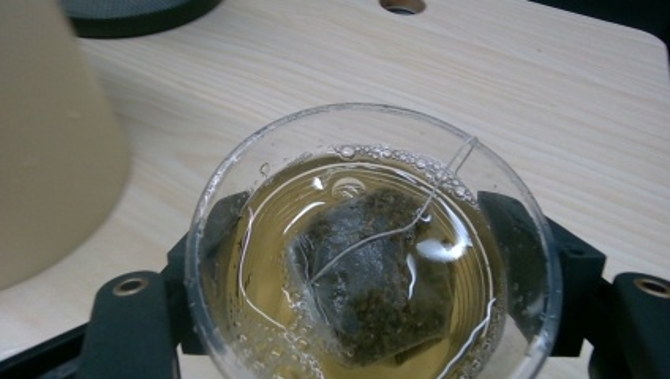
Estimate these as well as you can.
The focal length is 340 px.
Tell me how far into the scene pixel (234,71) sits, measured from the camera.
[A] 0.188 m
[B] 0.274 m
B
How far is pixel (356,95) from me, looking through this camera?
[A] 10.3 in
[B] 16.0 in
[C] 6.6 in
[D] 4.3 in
A
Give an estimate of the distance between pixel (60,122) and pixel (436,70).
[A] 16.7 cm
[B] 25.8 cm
B
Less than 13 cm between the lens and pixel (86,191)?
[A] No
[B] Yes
A
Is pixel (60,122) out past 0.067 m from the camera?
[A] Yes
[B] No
A
